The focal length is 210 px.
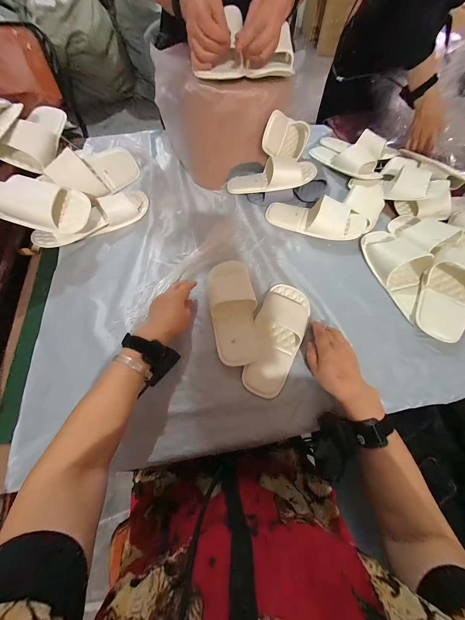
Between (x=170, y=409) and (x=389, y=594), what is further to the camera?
(x=170, y=409)

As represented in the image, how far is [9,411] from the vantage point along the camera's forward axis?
0.385 metres

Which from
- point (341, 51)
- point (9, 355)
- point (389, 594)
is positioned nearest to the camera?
point (389, 594)

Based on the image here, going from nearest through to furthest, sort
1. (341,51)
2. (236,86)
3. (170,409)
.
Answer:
1. (170,409)
2. (236,86)
3. (341,51)

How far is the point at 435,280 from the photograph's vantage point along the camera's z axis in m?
0.495

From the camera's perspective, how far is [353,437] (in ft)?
1.090

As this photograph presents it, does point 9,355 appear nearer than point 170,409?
No

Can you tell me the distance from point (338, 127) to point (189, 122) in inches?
27.24

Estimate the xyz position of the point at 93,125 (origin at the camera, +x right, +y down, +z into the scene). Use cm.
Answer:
(-119.1, -157.5, 182.6)

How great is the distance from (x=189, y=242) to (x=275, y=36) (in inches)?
16.79

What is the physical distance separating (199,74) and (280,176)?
0.262 metres

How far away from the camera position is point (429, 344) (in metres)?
0.438

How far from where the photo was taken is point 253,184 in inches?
22.88

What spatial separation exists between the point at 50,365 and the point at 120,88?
8.558ft

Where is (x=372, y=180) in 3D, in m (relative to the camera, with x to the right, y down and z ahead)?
(0.430, -0.395, 0.653)

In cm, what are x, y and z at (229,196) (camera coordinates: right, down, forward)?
(-0.9, -32.6, 61.1)

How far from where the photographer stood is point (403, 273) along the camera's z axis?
0.502 meters

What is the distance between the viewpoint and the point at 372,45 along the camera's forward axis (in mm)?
802

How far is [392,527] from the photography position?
0.280 meters

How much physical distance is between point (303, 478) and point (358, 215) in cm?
62.4

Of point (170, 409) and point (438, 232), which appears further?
point (438, 232)

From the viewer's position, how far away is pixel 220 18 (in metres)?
0.393

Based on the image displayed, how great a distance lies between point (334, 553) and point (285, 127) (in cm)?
76.3
